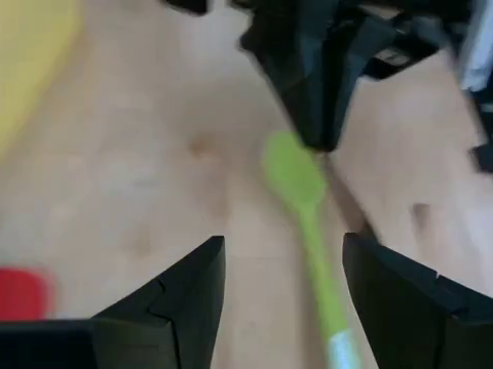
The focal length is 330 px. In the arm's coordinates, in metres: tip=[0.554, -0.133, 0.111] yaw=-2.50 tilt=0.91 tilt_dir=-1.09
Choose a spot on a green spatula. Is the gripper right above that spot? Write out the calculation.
Green spatula: pixel (310, 221)
Going straight down, the gripper lands at: (233, 308)
Gap right in the picture ≈ 0.047 m
Gap up in the picture ≈ 0.053 m
Picture right, in the arm's axes = (cos(yaw), sin(yaw)) = (cos(-2.50), sin(-2.50)) = (-0.801, -0.598)
Picture up, in the arm's axes = (-sin(yaw), cos(yaw)) = (0.598, -0.801)
Move = gap right · picture right + gap up · picture up = 0.047 · (-0.801, -0.598) + 0.053 · (0.598, -0.801) = (-0.006, -0.071) m
New position = tip + move = (0.554, -0.133) + (-0.006, -0.071) = (0.548, -0.204) m
Length of the move = √((-0.006)² + (-0.071)²) = 0.071 m
Lined up (within 0.02 m)? 0.071 ≥ 0.02, so no
